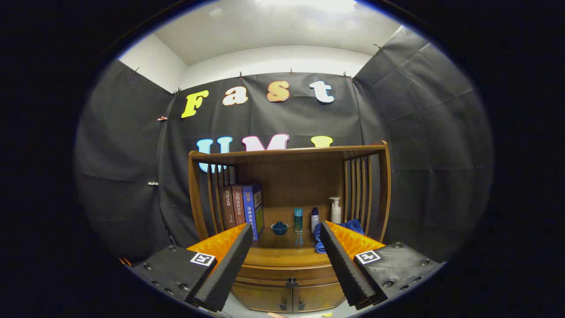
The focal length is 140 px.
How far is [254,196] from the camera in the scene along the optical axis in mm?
542

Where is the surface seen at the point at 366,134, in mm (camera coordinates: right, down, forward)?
(743, -322, 1163)

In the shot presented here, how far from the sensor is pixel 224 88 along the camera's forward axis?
4.077 ft

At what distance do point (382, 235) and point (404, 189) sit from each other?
0.678m

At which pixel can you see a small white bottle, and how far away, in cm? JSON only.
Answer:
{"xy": [314, 219], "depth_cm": 56.4}

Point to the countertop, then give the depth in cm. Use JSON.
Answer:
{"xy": [287, 255], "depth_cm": 39.4}

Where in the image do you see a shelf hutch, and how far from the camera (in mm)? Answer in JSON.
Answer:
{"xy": [289, 154], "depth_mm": 384}

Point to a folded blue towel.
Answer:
[353, 228]

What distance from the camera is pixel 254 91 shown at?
1.252 m

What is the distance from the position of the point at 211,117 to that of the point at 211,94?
1.184ft

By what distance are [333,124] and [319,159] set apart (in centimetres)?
77.7

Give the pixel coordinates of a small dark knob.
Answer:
[291, 280]

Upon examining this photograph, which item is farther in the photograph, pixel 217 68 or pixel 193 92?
pixel 217 68

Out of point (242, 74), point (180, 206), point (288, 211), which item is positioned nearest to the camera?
point (288, 211)

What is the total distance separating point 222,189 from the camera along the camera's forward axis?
0.519 metres

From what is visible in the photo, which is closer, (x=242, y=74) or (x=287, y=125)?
(x=287, y=125)

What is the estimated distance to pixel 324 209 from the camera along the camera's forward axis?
0.664m

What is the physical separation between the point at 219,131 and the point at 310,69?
142.3cm

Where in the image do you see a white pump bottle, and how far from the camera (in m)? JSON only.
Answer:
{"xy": [336, 210], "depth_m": 0.573}

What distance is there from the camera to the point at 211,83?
48.89 inches

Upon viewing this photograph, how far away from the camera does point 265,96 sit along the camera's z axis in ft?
4.070

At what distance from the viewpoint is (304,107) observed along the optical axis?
1225mm

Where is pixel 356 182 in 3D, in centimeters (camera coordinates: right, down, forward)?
(28.6, 8.0, 53.3)
